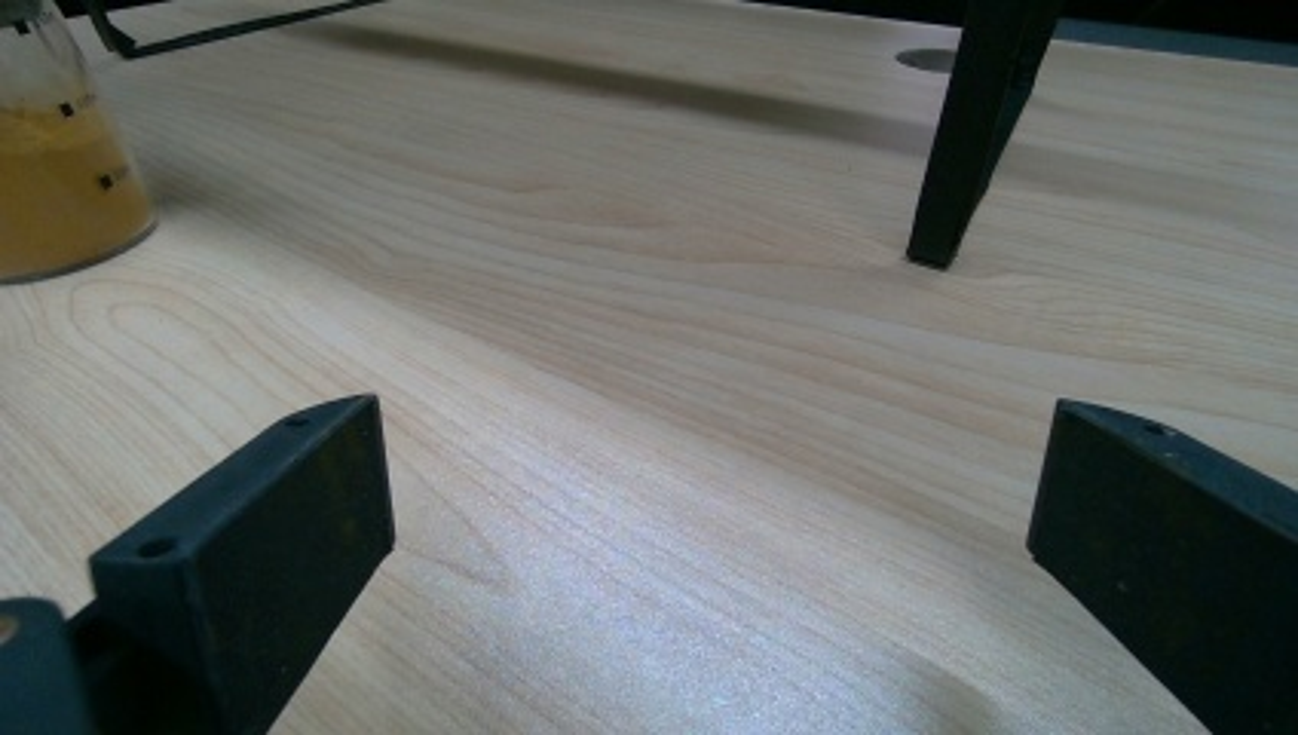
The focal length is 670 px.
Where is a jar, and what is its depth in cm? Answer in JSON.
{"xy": [53, 169], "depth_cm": 25.4}
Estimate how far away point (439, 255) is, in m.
0.277
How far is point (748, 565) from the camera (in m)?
0.162
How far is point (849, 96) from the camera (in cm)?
44.3
